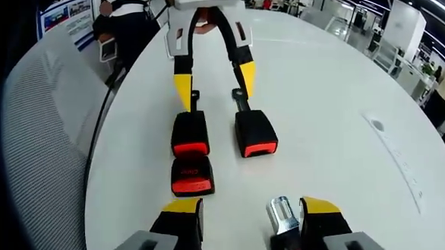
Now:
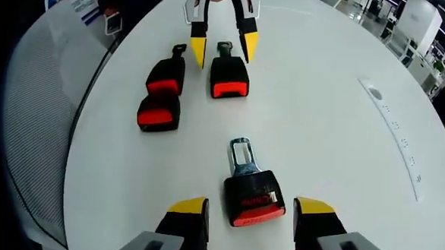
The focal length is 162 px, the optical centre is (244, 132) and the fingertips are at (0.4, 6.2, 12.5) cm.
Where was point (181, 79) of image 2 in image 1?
[207, 138]
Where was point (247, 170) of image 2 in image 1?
[288, 224]
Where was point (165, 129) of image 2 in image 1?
[202, 194]
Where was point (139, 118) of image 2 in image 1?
[174, 186]
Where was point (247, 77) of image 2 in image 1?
[275, 135]
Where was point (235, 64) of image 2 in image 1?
[260, 119]
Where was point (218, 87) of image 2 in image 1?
[249, 148]
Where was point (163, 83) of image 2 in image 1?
[192, 146]
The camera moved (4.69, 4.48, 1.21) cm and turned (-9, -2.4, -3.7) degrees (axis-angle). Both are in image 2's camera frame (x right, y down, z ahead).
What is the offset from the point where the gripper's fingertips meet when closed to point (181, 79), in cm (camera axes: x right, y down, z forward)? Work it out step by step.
Same point in image 1: (207, 138)
Lens distortion: too large to triangulate
Depth ≈ 20.1 cm
Right of the camera ≈ -8.7 cm
Down from the camera ≈ -7.2 cm
From the fingertips = (right, down, depth) - fingertips = (-8.7, -7.2, 20.1) - (0.4, 6.2, 12.5) = (-9.1, -13.4, 7.6) cm
Between the fingers? no
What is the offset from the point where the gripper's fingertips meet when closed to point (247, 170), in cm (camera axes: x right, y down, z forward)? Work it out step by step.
Same point in image 1: (288, 224)
Lens distortion: too large to triangulate
Depth ≈ 15.1 cm
Right of the camera ≈ 0.2 cm
Down from the camera ≈ 3.7 cm
From the fingertips = (right, down, depth) - fingertips = (0.2, 3.7, 15.1) - (0.4, 6.2, 12.5) = (-0.2, -2.5, 2.6) cm
Between the fingers? no
